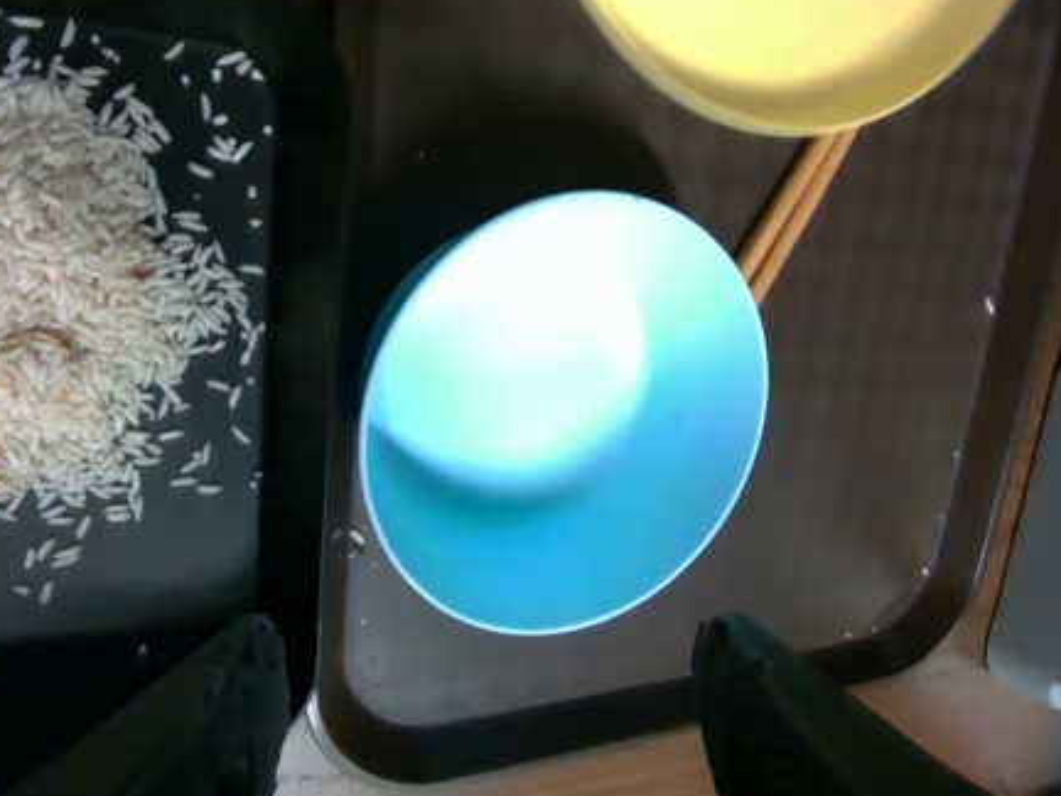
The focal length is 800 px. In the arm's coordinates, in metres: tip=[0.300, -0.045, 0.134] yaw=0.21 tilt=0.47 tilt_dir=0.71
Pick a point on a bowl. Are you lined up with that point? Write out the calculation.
Bowl: at (566, 409)
Going straight down, the gripper lands at: (278, 388)
Offset right in the image ≈ 0.090 m
Offset up in the image ≈ -0.015 m
Image right, in the arm's axes = (cos(yaw), sin(yaw)) = (cos(0.21), sin(0.21)) = (0.978, 0.208)
Image up, in the arm's axes = (-sin(yaw), cos(yaw)) = (-0.208, 0.978)
Move = offset right × image right + offset up × image up = 0.090 × (0.978, 0.208) + (-0.015) × (-0.208, 0.978) = (0.091, 0.004) m
Target = tip + move = (0.300, -0.045) + (0.091, 0.004) = (0.391, -0.041) m
Length of the move = √(0.091² + 0.004²) = 0.091 m
Lined up (within 0.02 m)? 0.091 ≥ 0.02, so no
